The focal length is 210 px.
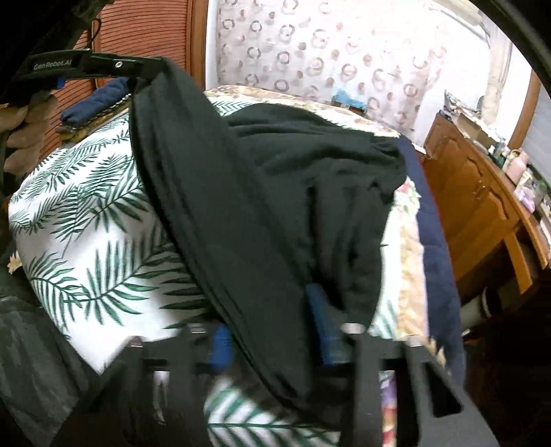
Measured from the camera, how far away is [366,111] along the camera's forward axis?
1.533 metres

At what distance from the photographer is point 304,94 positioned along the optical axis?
1743 millimetres

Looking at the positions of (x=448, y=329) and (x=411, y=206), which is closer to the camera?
(x=448, y=329)

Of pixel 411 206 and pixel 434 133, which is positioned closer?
pixel 411 206

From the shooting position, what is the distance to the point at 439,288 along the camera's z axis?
1.495ft

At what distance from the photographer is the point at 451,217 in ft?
3.638

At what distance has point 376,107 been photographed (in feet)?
5.215

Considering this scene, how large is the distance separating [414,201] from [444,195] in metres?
0.933

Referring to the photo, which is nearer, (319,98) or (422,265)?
(422,265)

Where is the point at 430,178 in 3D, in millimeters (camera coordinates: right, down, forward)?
(1349, -479, 1454)

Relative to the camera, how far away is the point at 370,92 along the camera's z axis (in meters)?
1.508

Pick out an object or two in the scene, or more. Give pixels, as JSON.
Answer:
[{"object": "black garment", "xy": [275, 172]}]

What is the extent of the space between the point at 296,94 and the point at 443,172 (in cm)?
151.5

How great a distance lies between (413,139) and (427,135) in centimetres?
17.4

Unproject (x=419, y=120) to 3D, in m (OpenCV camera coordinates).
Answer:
(1.403, -1.104, 1.507)

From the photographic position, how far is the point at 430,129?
1503mm

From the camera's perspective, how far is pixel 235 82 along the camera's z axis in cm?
180.7

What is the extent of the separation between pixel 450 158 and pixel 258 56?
1931 millimetres
